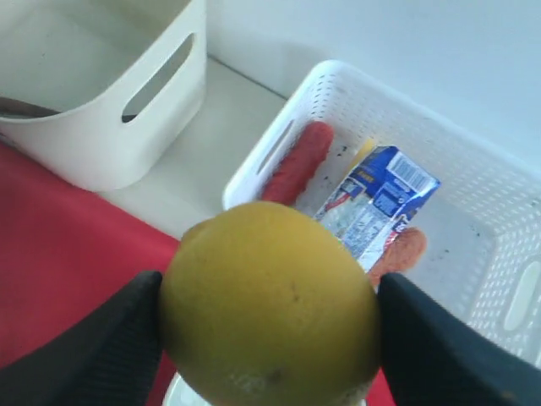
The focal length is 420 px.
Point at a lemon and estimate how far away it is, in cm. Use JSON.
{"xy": [270, 288], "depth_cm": 8.9}
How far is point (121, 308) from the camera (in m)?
0.094
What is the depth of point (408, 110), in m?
0.306
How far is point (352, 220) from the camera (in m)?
0.289
